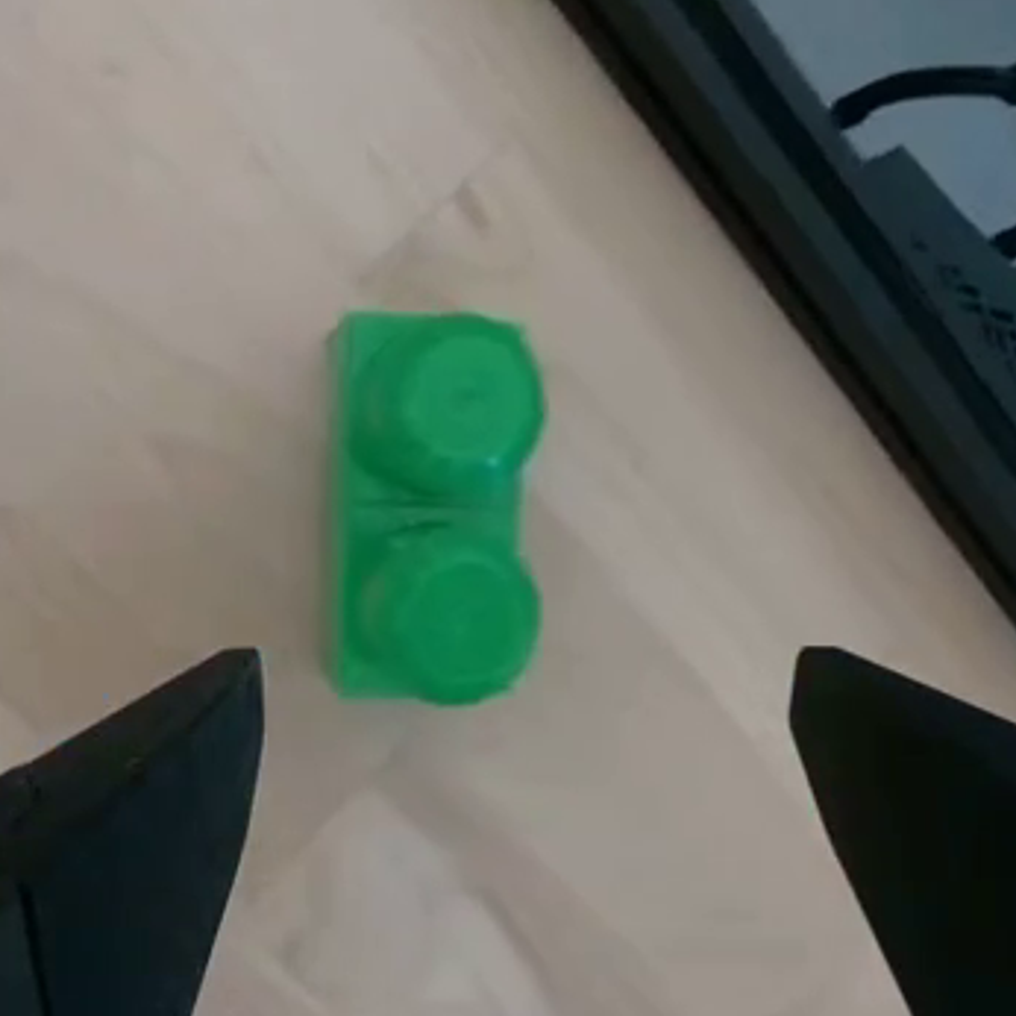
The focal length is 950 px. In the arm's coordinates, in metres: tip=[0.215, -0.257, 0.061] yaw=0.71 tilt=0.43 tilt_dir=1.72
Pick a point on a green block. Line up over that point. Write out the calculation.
Green block: pixel (436, 606)
Where the gripper would land: (462, 648)
Offset right in the image ≈ -0.004 m
Offset up in the image ≈ 0.006 m
Image right, in the arm's axes = (cos(yaw), sin(yaw)) = (cos(0.71), sin(0.71)) = (0.758, 0.652)
Image up, in the arm's axes = (-sin(yaw), cos(yaw)) = (-0.652, 0.758)
Move = offset right * image right + offset up * image up = -0.004 * (0.758, 0.652) + 0.006 * (-0.652, 0.758) = (-0.007, 0.002) m
Target = tip + move = (0.215, -0.257) + (-0.007, 0.002) = (0.208, -0.255) m
Length of the move = sqrt((-0.007)^2 + 0.002^2) = 0.007 m
Lined up already (within 0.02 m)? 0.007 < 0.02, so yes
